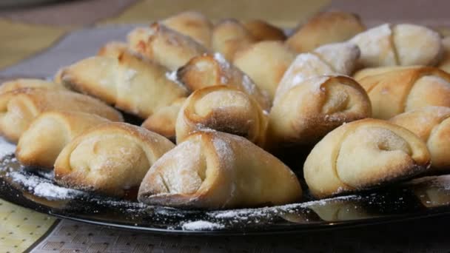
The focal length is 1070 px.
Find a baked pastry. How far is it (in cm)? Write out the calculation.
Location: (219, 174)
Opposite edges: (145, 176), (296, 177)
Span in the image = √((296 - 145)² + (177 - 176)²) = 151 px
True span ≈ 6.8 cm
Distance = focal length · true span / span in the image = 1070 · 6.8 / 151 = 48.2 cm
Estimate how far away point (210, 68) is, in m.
0.593
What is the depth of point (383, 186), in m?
0.484
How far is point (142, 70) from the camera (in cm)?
61.2
